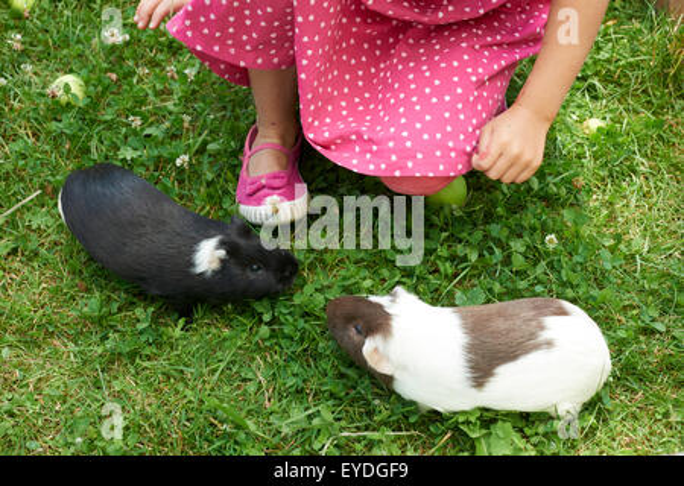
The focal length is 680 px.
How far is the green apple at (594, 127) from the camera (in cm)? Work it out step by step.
Opposite edges: (583, 131), (604, 121)
Actual size ≈ 10.4 cm
Apparent size = sqrt((604 - 583)^2 + (131 - 121)^2) = 23 px
Distance = focal length * actual size / apparent size = 680 * 10.4 / 23 = 307.5 cm
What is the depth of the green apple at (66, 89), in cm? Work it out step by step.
Opposite edges: (47, 90), (85, 90)
Actual size ≈ 16.9 cm
Apparent size = 85 - 47 = 38 px
Distance = focal length * actual size / apparent size = 680 * 16.9 / 38 = 302.4 cm
